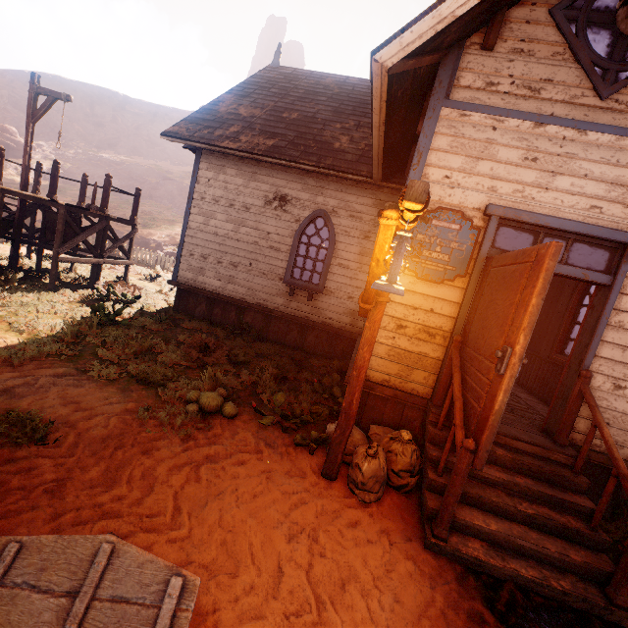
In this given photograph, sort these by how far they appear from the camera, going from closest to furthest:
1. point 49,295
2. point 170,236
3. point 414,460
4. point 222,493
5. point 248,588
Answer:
point 248,588, point 222,493, point 414,460, point 49,295, point 170,236

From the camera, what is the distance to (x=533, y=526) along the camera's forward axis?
3373 millimetres

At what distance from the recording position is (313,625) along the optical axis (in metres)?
2.20

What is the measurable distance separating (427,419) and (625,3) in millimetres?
5177

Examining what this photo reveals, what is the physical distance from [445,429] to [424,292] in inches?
73.1

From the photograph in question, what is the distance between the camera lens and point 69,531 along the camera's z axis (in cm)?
239

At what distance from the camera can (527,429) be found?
4391 mm

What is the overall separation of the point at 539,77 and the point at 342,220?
4.98 meters

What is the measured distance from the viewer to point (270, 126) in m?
9.40

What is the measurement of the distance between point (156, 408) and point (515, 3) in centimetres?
704

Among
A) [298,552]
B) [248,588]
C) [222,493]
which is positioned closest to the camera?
[248,588]

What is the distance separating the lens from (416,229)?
441 cm

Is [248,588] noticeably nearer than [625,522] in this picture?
Yes

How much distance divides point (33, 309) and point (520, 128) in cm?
934

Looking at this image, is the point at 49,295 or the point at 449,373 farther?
the point at 49,295

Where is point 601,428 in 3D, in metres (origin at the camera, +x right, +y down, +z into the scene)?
(3.25, 1.29, 3.55)

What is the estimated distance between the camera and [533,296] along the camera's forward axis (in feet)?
9.14

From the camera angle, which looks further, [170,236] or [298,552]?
[170,236]

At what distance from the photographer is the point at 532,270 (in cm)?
294

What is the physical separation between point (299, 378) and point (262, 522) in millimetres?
3989

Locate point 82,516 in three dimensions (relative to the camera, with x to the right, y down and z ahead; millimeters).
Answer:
(-1867, 1637, 2537)

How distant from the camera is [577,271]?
406 cm

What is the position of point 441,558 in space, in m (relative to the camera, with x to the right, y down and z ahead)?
(1.23, 2.38, 3.05)
